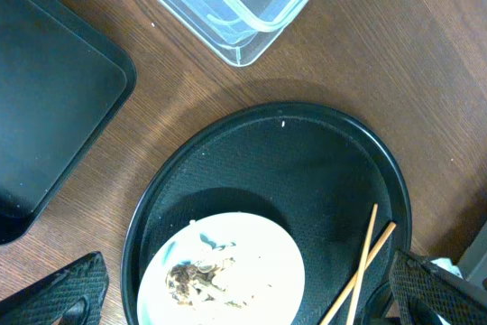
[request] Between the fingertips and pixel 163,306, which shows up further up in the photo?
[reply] The fingertips.
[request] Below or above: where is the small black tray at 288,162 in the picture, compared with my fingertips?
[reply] Above.
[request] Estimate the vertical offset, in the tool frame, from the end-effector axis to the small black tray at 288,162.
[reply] Down: 0.078 meters.
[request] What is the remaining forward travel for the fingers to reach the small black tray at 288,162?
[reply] ~0.237 meters.
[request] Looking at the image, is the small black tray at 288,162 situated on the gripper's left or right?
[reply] Right.
